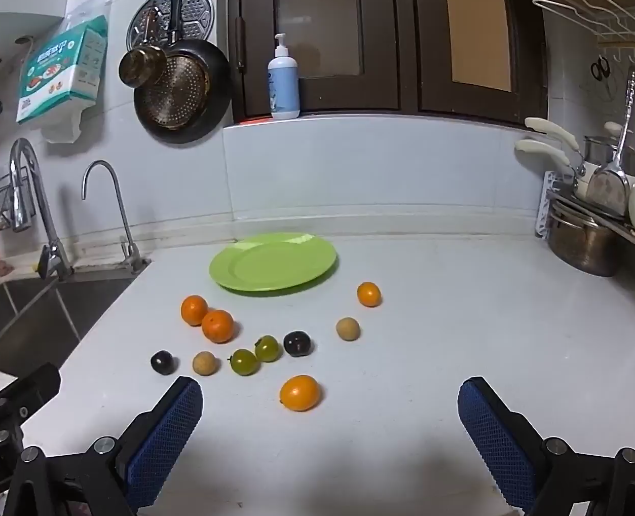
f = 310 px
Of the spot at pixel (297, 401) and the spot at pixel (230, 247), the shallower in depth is the spot at pixel (297, 401).
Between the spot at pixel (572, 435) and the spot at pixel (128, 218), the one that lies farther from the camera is the spot at pixel (128, 218).
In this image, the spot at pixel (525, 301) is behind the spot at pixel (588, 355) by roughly 0.12 m.
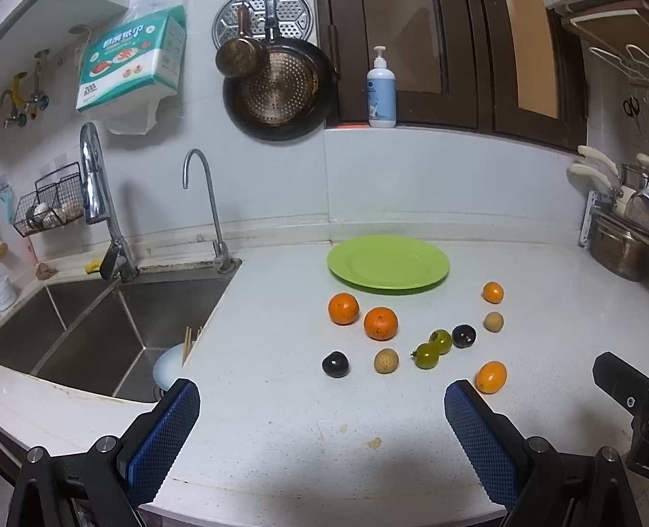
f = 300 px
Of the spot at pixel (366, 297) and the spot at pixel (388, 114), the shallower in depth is the spot at pixel (366, 297).
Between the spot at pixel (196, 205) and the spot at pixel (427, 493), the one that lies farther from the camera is the spot at pixel (196, 205).
